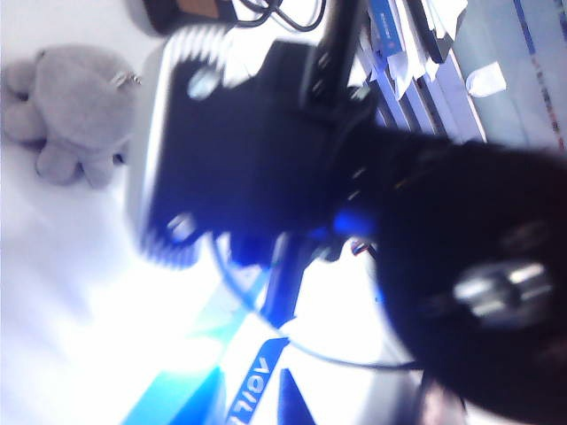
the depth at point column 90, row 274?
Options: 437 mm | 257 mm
257 mm
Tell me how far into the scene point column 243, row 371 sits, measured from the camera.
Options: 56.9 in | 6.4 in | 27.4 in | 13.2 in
13.2 in
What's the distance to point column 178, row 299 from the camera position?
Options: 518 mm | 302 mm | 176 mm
302 mm
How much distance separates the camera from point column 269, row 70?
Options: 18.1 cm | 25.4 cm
18.1 cm
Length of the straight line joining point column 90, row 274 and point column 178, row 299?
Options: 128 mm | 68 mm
68 mm
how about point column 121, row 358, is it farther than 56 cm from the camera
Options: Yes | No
No
